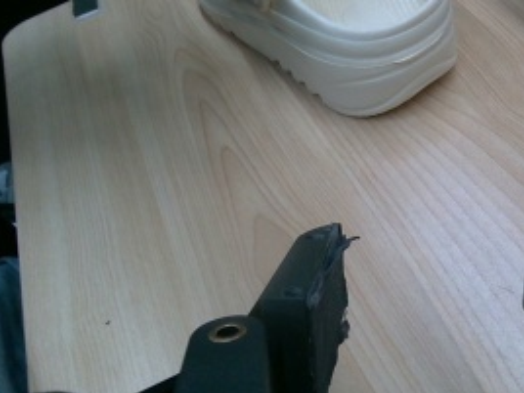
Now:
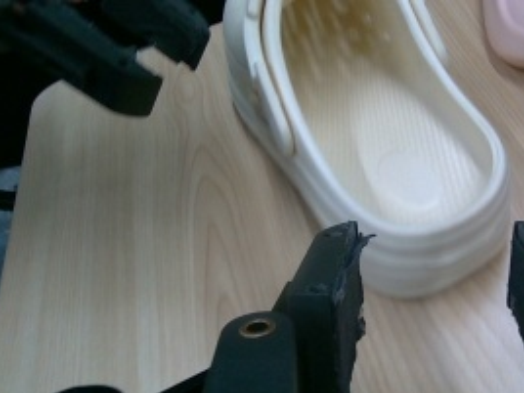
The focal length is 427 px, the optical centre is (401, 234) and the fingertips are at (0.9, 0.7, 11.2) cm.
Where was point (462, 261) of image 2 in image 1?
[422, 61]
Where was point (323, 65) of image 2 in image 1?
out of view
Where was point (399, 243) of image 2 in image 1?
[359, 40]
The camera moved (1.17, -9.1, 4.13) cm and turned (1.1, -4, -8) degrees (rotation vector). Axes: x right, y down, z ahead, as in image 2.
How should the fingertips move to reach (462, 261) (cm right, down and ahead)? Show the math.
Match in image 1: (422, 61)
Lens distortion: small
Corrected for the turn = (422, 61) rotated by (-1.1, 4, 8) degrees = (475, 76)
Shift in y = 76 - 261 = -185 px
Pixels from centre = 76 - 234 = -158 px
Depth = (focal length * move down - pixels from centre * move ahead) / shift = (427 * (-9.1) - (-158) * 4.13) / (-185) = (-3885.7 - (-652.54)) / (-185) = -3233.16 / (-185) = 17.5 cm
Right of the camera = (x - centre x) * depth / focal length = (462 - 401) * 17.5 / 427 = 2.5 cm
Down from the camera = (y - centre y) * depth / focal length = (261 - 234) * 17.5 / 427 = 1.1 cm
Offset = (right, down, depth) - fingertips = (2.5, 1.1, 17.5) - (0.9, 0.7, 11.2) = (1.6, 0.4, 6.3) cm
Between the fingers? no
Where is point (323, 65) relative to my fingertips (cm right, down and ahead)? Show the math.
Match in image 1: out of view, so can't triangulate
Depth ~ 23.1 cm
Right of the camera = (x - centre x) * depth / focal length = (323 - 401) * 23.1 / 427 = -4.2 cm
Down from the camera = (y - centre y) * depth / focal length = (65 - 234) * 23.1 / 427 = -9.1 cm
Offset = (right, down, depth) - fingertips = (-4.2, -9.1, 23.1) - (0.9, 0.7, 11.2) = (-5.1, -9.8, 11.9) cm
Between the fingers? no
